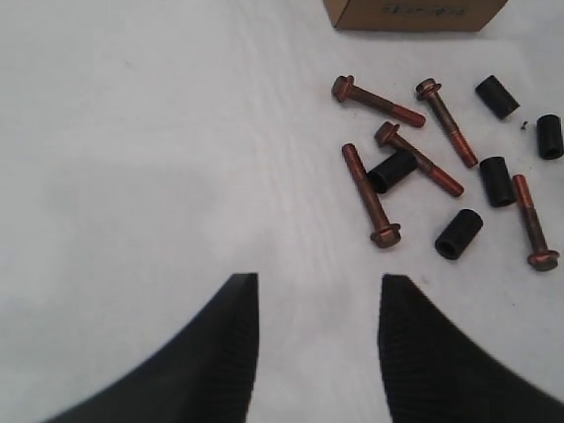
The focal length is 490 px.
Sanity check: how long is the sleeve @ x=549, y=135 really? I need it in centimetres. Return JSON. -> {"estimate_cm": 3.6}
